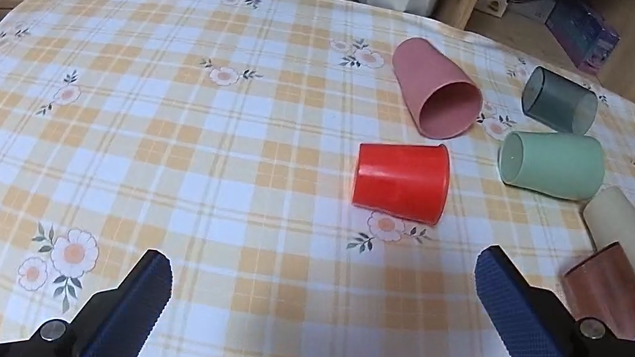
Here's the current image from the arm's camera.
**Question:** What's the red cup at column 403, row 181's width?
**Answer:** 6.8 cm.

**Question:** How long would a straight line from the red cup at column 403, row 181 to the green cup at column 560, row 165 be?
**Answer:** 18.2 cm.

**Question:** Ranking the green cup at column 560, row 165 and the red cup at column 403, row 181 by distance from the camera, which comes out farther?
**Answer:** The green cup.

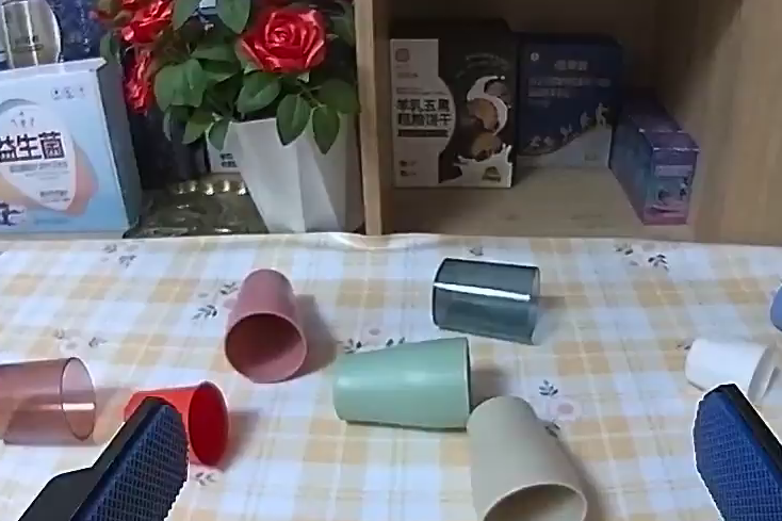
**Question:** How long would a straight line from the white pot at column 306, row 189 to the beige cup at column 525, row 483 be?
**Answer:** 46.6 cm.

**Question:** Ranking the white pot at column 306, row 189 and the brown cup at column 264, row 338 by distance from the camera, which comes out farther?
**Answer:** The white pot.

